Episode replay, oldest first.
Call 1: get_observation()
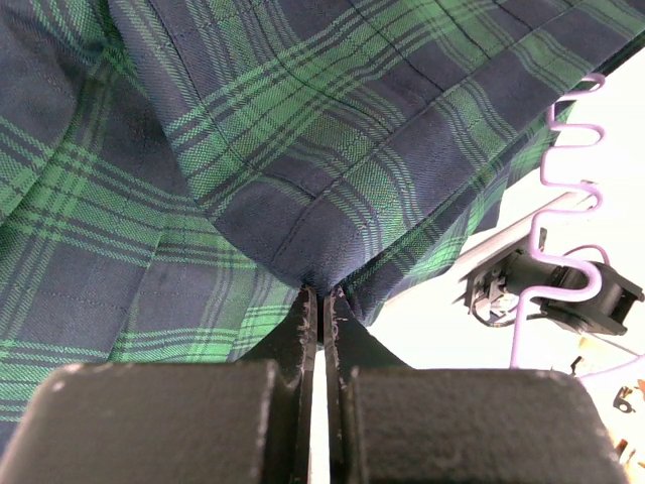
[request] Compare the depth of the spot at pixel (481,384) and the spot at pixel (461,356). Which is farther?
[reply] spot at pixel (461,356)
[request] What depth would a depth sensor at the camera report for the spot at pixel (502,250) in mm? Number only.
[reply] 545
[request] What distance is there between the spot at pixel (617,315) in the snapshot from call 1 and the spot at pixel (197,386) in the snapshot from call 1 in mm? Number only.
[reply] 532
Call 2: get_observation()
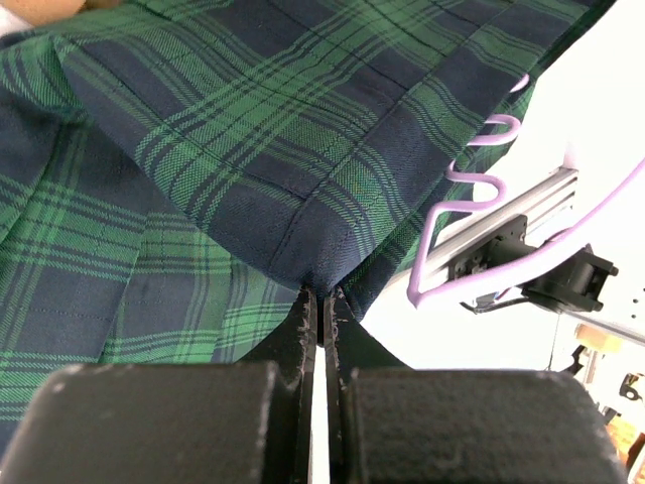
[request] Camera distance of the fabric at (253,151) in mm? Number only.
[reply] 168
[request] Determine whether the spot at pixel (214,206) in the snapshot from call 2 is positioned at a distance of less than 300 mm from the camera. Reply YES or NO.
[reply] YES.
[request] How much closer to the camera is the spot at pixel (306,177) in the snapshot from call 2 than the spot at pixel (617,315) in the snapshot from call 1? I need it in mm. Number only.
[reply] 275
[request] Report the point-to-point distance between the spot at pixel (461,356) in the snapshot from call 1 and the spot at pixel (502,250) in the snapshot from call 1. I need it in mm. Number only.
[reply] 170
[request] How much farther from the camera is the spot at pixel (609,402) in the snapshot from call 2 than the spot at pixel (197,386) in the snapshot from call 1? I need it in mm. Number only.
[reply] 1245
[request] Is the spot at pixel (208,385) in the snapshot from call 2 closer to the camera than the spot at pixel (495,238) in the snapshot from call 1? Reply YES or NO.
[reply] YES.
